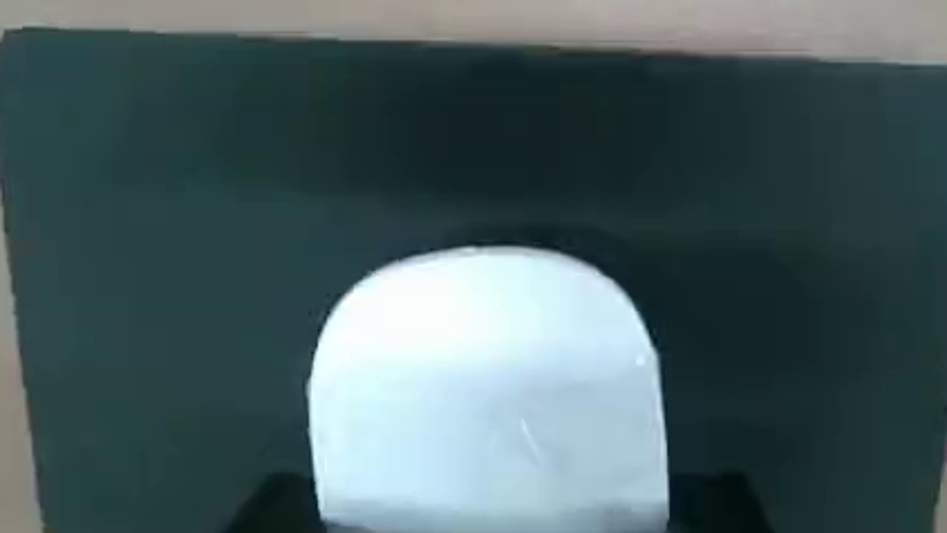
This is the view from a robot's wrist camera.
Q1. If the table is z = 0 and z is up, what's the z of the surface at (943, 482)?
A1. 0 inches

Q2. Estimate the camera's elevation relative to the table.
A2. 7 inches

